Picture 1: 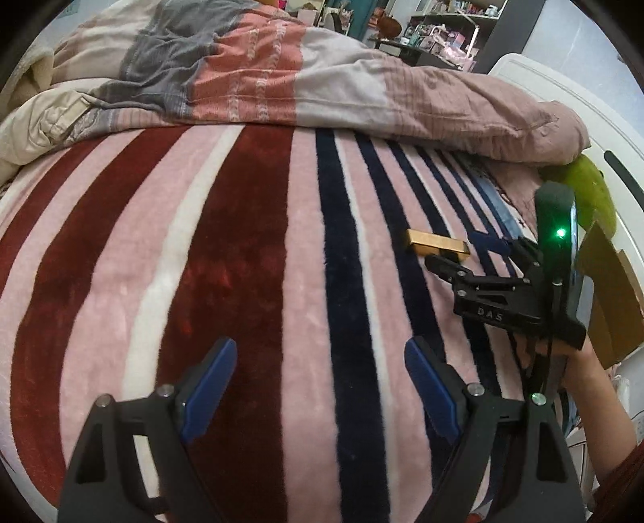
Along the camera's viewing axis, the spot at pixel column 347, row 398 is 139 millimeters out.
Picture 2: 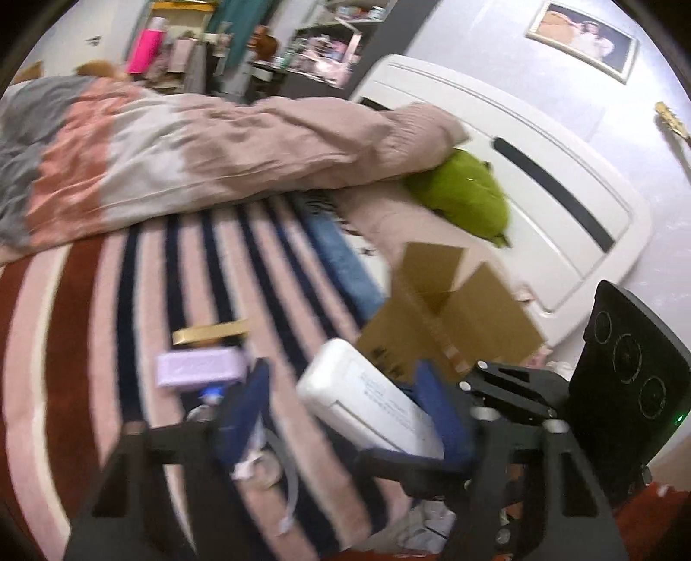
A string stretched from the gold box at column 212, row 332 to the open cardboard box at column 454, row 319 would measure 337 millimeters.
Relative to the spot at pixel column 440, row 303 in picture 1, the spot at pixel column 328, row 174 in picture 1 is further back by 63 millimeters.
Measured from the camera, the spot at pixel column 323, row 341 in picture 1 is 157 millimeters away.
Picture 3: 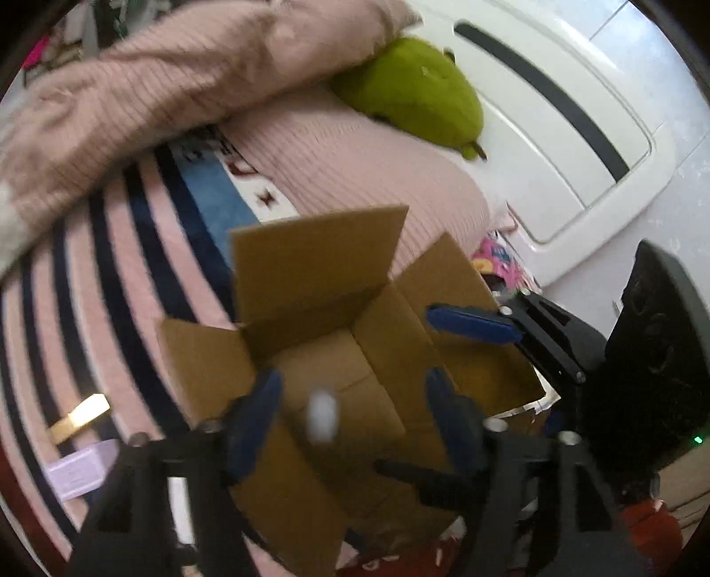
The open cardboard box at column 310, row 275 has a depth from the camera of 179 millimeters.
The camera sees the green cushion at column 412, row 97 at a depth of 390 millimeters.
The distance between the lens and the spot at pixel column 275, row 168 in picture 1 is 252 millimeters.
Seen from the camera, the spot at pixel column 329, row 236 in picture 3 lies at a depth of 164 millimeters.
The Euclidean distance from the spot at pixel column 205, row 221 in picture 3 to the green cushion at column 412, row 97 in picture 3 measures 413 millimeters.
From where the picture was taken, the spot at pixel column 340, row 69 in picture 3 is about 363 millimeters away.
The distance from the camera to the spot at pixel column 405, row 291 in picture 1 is 205 millimeters.
